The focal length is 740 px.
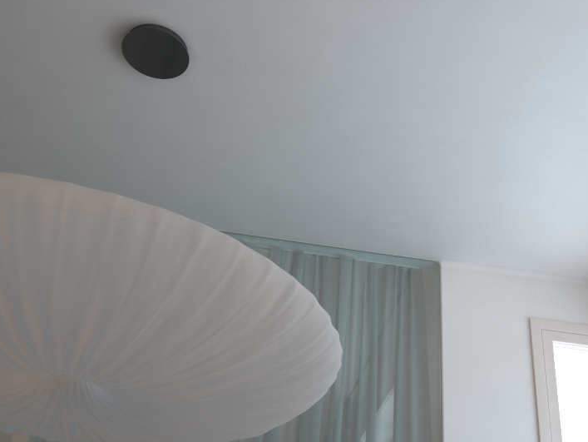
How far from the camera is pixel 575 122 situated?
2.81 metres

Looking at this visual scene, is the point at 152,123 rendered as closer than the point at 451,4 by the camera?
No

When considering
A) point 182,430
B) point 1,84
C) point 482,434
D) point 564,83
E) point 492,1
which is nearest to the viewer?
point 182,430

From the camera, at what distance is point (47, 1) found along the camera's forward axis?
2.60 meters

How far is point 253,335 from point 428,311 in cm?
202

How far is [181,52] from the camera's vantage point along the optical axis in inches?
106

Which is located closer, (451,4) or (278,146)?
(451,4)

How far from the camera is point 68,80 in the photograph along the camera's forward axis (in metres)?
2.90

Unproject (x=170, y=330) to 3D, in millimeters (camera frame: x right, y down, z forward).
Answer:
(-271, 242, 1626)

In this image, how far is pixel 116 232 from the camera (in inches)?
58.1

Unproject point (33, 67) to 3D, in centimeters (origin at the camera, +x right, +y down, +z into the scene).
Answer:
(-98, -57, 287)

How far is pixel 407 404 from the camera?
3.27 meters

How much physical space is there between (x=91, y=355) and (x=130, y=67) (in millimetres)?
1436

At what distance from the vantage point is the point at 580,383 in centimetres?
2926

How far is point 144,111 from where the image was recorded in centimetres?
301

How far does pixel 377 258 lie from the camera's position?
12.1 ft

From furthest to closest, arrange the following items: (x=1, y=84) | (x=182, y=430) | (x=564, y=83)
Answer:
(x=1, y=84)
(x=564, y=83)
(x=182, y=430)

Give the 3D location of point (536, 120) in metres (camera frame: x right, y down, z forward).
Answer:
(0.94, -0.39, 2.82)

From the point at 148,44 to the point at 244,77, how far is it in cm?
36

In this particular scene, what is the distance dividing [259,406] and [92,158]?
172 centimetres

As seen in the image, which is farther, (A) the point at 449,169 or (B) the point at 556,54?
(A) the point at 449,169

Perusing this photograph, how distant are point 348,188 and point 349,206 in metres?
0.14

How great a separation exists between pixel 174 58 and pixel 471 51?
41.6 inches
